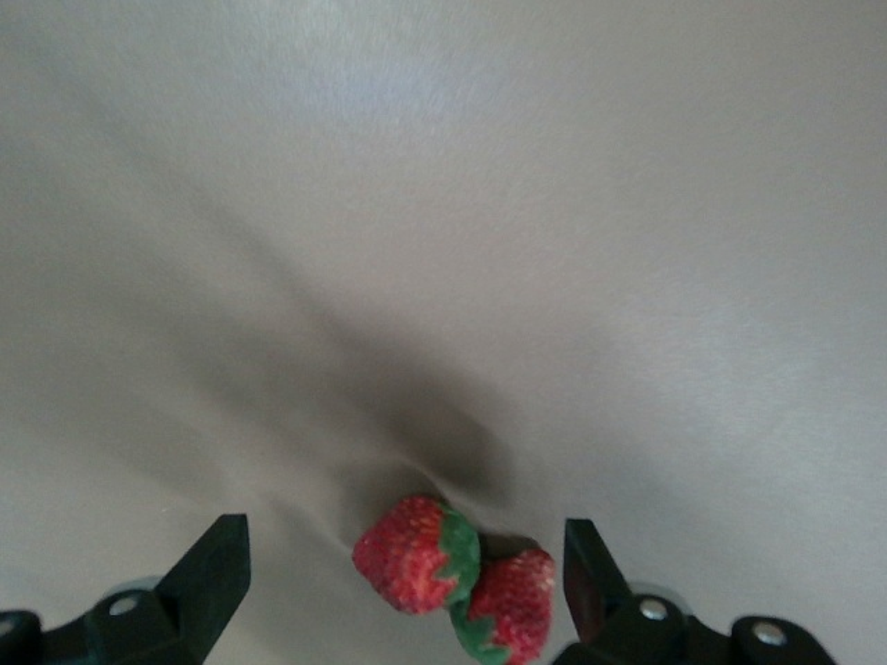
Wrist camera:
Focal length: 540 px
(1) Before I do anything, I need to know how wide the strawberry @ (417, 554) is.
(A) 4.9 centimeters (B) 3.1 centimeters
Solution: (B)
